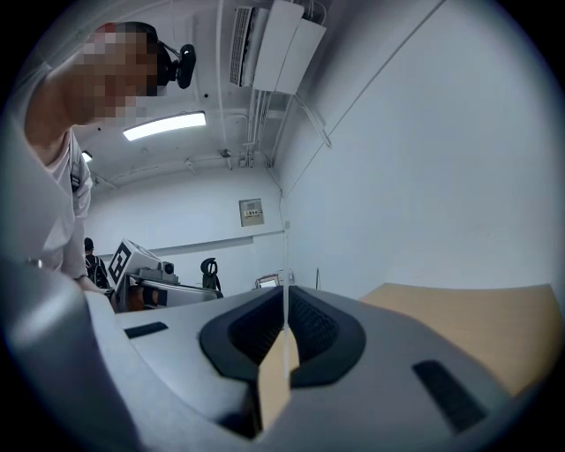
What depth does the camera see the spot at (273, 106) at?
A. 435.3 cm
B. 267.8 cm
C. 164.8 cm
C. 164.8 cm
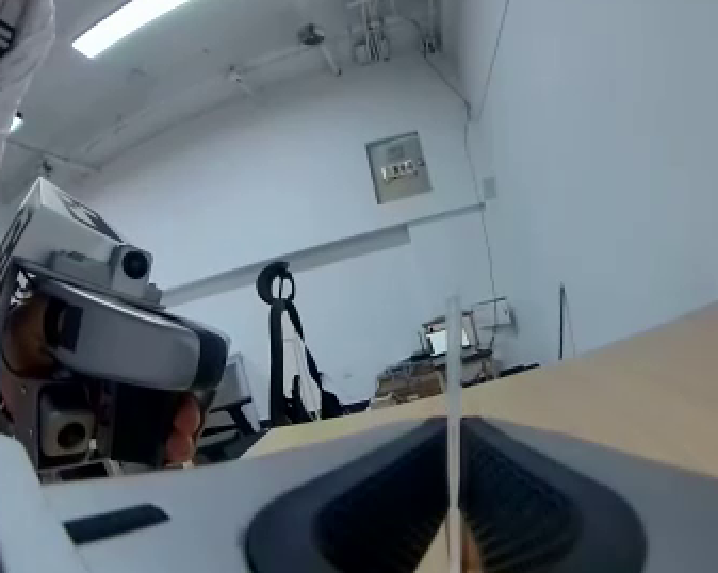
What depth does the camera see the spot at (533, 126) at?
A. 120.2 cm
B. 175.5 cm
A. 120.2 cm
